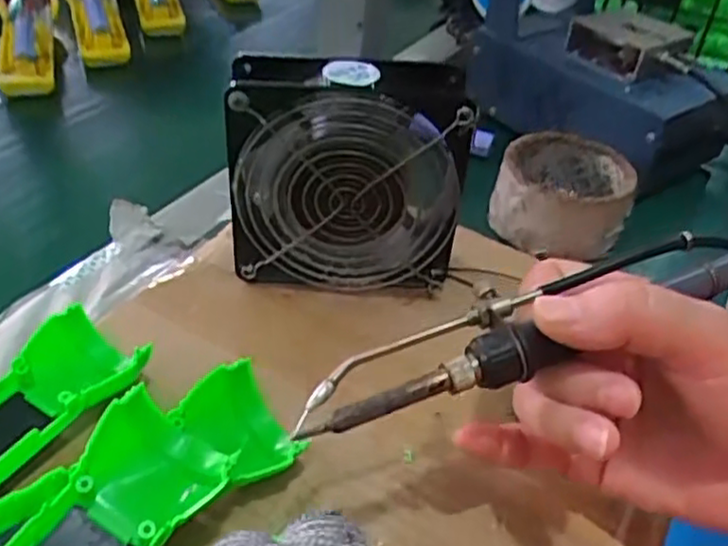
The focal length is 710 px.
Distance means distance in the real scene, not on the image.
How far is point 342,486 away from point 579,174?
28.4cm

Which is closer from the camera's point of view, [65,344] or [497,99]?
[65,344]

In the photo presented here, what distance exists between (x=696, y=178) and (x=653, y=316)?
0.350 metres

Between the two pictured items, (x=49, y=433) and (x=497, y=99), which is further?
(x=497, y=99)

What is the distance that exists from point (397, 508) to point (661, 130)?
12.18 inches

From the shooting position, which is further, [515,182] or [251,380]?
[515,182]

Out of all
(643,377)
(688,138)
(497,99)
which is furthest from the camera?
(497,99)

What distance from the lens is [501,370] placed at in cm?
24.9

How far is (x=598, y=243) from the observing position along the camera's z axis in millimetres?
447

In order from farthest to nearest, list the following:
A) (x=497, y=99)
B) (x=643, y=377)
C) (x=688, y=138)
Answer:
(x=497, y=99)
(x=688, y=138)
(x=643, y=377)

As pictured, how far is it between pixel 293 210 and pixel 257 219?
0.021 metres

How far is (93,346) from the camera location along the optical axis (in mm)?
347

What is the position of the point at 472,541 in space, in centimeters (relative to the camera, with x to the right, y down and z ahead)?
(4.5, 11.1, 29.3)

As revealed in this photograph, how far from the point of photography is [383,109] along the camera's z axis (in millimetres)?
335

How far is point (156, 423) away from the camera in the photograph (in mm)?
284

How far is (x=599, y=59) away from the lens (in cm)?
51.6

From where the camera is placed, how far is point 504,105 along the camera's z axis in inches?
22.71

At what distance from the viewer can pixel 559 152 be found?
0.476 metres

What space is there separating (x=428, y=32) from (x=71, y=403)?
1.748 ft

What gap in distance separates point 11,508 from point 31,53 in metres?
0.486

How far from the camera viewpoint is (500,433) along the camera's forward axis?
0.933 feet

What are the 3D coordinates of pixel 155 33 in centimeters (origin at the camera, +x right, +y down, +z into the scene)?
(-22.4, -25.8, 76.2)

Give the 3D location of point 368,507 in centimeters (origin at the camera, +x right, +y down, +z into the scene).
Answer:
(0.2, 9.9, 29.9)
